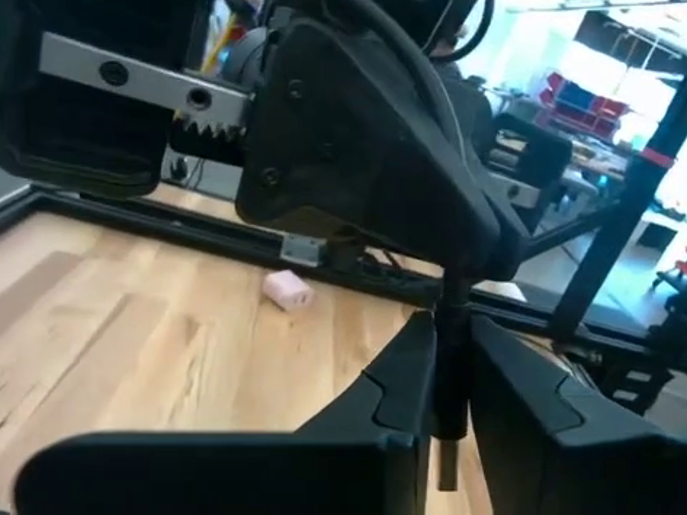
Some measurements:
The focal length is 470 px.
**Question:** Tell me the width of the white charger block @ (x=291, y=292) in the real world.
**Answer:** 4.0 centimeters or so.

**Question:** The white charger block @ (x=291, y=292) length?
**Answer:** About 5.6 centimeters, I think.

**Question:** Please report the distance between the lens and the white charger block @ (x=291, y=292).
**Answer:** 53.4 centimeters from the camera.

